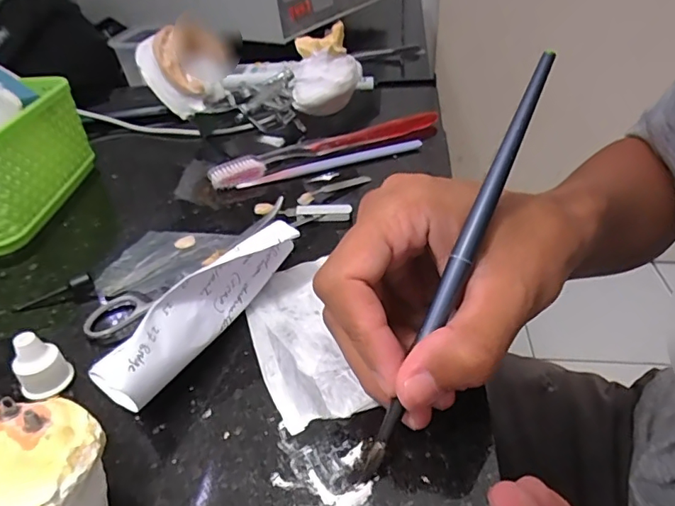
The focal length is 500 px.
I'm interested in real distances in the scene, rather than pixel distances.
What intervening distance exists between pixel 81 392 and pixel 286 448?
94 mm

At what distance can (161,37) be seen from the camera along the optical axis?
38.1 centimetres

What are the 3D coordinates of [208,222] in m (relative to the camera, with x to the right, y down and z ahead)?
(-0.080, -0.019, 0.313)

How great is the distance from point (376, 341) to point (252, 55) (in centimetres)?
50.0

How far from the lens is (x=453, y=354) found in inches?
6.38

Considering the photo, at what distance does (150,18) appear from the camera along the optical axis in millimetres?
789

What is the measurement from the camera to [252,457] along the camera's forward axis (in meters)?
0.183

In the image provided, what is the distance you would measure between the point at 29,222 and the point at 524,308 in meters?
0.283

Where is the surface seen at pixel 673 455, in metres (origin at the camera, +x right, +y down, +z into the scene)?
(0.234, 0.141, 0.350)

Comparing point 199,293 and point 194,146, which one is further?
point 194,146

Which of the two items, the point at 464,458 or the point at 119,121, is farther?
the point at 119,121

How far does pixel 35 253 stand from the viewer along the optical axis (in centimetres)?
29.6

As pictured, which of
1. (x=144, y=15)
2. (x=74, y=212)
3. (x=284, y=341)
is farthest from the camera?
(x=144, y=15)

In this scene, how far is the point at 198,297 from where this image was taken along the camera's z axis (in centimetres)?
21.6

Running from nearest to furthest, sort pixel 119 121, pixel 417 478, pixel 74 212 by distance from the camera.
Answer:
pixel 417 478
pixel 74 212
pixel 119 121

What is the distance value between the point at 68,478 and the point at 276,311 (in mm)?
117

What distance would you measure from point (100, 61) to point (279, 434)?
573mm

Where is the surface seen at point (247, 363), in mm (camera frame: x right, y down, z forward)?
(-39, 48, 220)

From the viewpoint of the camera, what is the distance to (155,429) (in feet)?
0.637

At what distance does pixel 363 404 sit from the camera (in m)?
0.197

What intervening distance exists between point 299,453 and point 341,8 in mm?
676

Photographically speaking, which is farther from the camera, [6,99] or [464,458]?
[6,99]

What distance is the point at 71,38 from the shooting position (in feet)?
1.887
